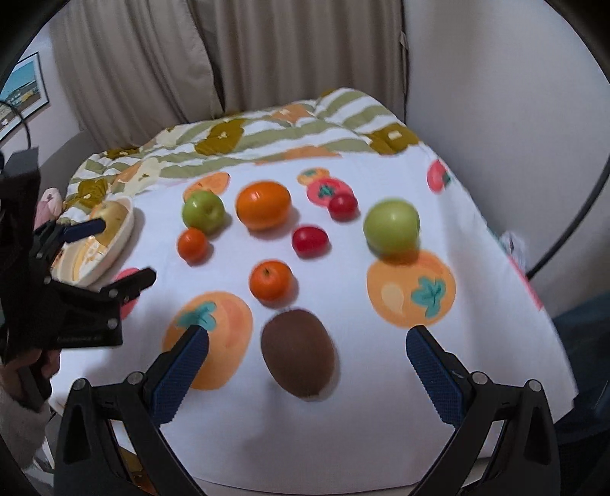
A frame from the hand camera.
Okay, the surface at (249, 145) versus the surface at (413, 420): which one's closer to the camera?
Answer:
surface at (413, 420)
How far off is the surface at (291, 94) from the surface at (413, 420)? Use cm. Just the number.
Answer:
143.2
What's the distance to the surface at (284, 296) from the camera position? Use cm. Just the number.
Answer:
20.8
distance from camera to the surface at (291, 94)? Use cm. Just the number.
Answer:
108.1
